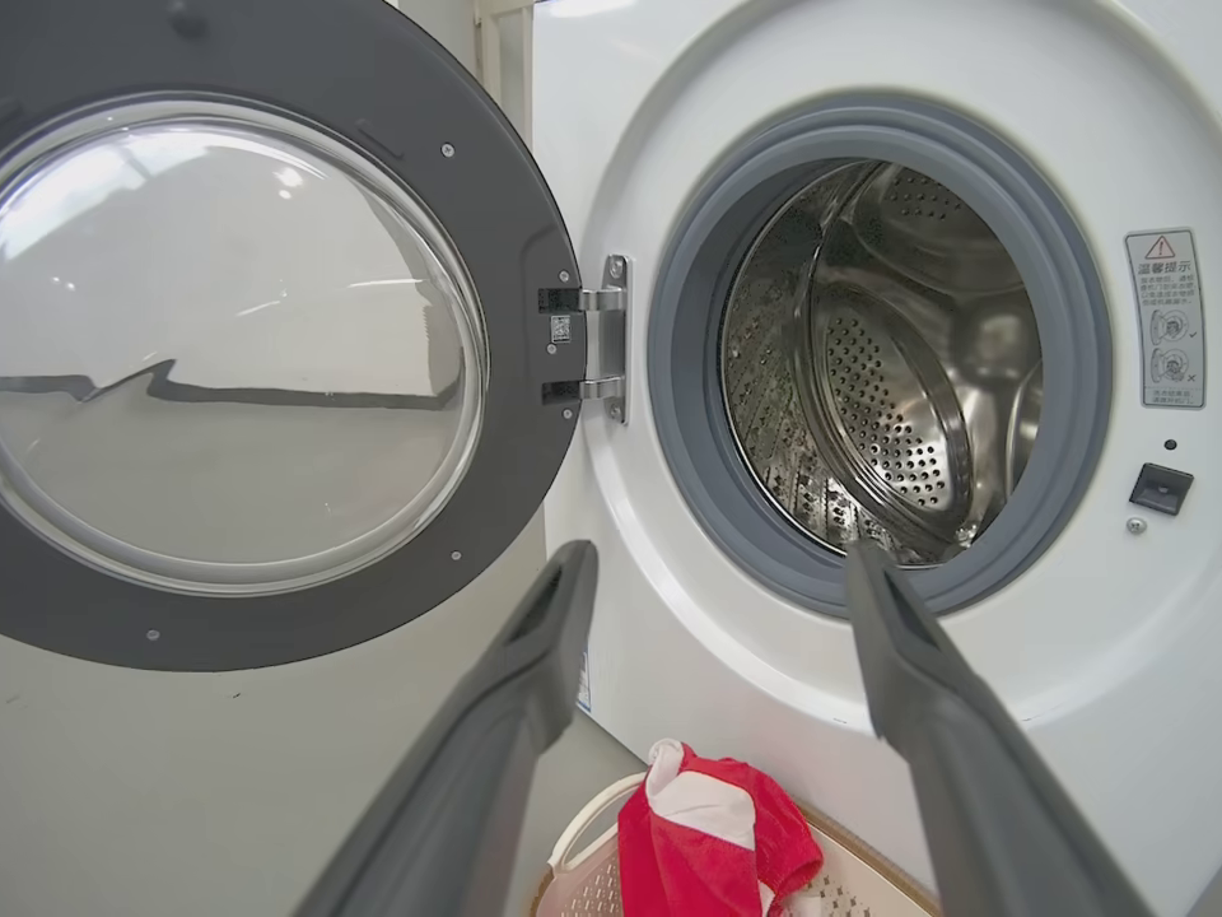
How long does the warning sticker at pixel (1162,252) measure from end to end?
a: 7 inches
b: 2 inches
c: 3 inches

c

